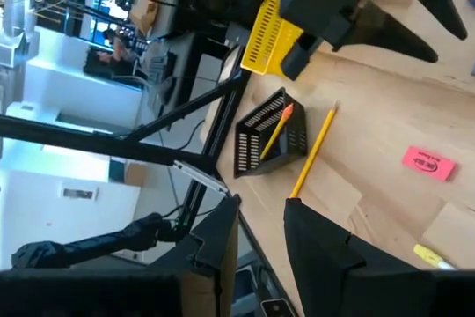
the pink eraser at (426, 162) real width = 21 millimeters
